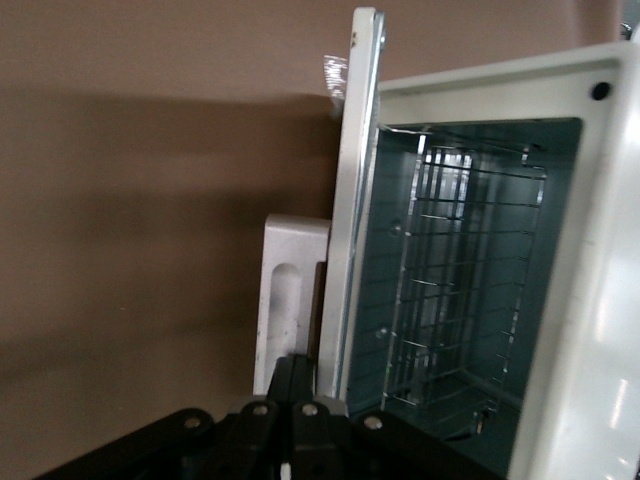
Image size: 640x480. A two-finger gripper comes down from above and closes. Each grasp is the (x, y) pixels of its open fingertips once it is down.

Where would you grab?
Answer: [[393, 235], [427, 232]]

